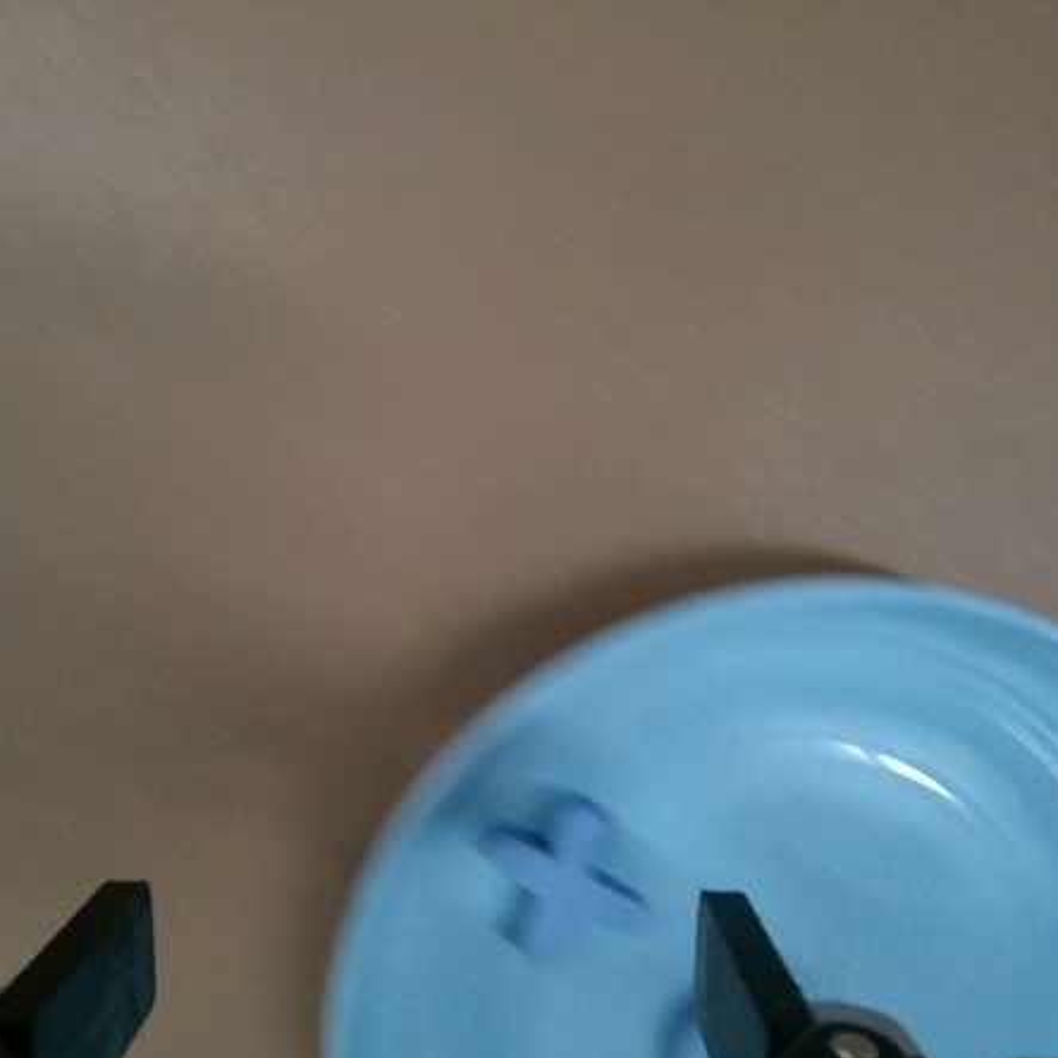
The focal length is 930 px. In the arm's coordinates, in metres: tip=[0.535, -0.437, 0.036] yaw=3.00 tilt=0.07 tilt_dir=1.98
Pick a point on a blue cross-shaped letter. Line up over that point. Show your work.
Blue cross-shaped letter: at (562, 872)
Going straight down, the gripper lands at: (431, 846)
Offset right in the picture ≈ 0.028 m
Offset up in the picture ≈ -0.008 m
Picture right, in the arm's axes = (cos(yaw), sin(yaw)) = (cos(3.00), sin(3.00)) = (-0.990, 0.141)
Picture up, in the arm's axes = (-sin(yaw), cos(yaw)) = (-0.141, -0.990)
Move = offset right × picture right + offset up × picture up = 0.028 × (-0.990, 0.141) + (-0.008) × (-0.141, -0.990) = (-0.027, 0.012) m
Target = tip + move = (0.535, -0.437) + (-0.027, 0.012) = (0.508, -0.425) m
Length of the move = √((-0.027)² + 0.012²) = 0.030 m
Lined up before moving (within 0.02 m)? 0.030 ≥ 0.02, so no
